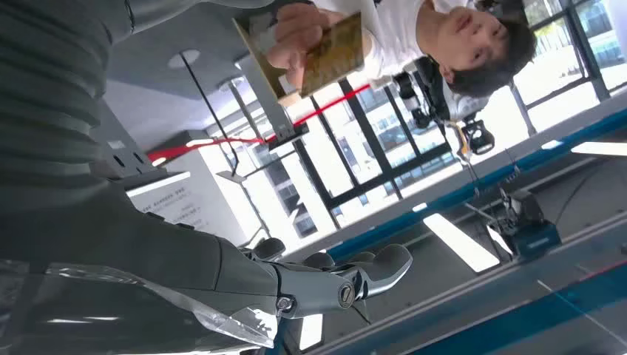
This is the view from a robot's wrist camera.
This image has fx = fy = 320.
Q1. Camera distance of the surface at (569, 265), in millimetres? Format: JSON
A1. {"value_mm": 2043}

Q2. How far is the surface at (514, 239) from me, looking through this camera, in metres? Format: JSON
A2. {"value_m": 1.959}

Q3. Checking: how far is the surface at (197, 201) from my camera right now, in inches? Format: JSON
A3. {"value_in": 199.0}

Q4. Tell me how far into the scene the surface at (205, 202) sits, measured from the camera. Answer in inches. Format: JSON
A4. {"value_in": 198.0}

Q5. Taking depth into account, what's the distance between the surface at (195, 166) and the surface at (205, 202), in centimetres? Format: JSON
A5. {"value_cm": 59.8}

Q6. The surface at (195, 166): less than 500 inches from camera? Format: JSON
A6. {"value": true}

